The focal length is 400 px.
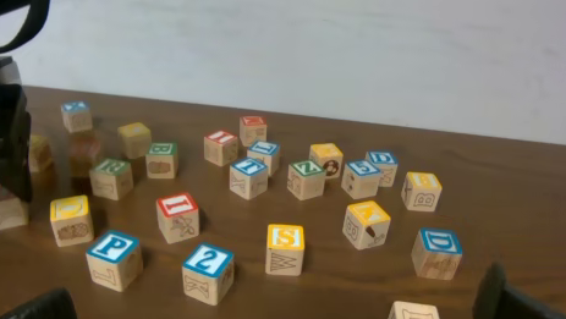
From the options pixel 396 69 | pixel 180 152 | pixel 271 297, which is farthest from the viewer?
pixel 396 69

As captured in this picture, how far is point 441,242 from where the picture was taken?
13.13 inches

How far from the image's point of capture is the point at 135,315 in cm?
28.1

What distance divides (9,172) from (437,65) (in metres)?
0.53

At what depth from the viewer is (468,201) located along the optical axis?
0.45 m

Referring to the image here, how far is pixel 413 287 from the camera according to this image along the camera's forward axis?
0.33 metres

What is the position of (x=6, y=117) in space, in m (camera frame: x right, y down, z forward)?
(-0.200, -0.030, 0.282)

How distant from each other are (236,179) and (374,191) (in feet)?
0.50

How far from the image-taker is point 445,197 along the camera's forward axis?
0.45 meters

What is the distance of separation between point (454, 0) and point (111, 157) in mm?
480

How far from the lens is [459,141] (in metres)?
0.59

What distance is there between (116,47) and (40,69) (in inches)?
5.64

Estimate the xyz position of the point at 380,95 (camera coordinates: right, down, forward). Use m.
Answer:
(0.146, -0.094, 0.602)

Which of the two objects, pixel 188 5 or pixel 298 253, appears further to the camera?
pixel 188 5

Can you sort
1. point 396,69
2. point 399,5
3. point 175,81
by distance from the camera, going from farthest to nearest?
point 175,81, point 396,69, point 399,5

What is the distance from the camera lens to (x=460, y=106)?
0.60 m

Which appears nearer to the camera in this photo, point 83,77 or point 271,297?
point 271,297

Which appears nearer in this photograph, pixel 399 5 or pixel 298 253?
pixel 298 253

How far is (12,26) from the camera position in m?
0.61

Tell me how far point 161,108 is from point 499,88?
0.50 m

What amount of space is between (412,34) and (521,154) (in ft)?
0.75

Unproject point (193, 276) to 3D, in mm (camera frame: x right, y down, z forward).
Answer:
(-66, 86, 286)

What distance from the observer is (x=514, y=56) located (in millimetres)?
557
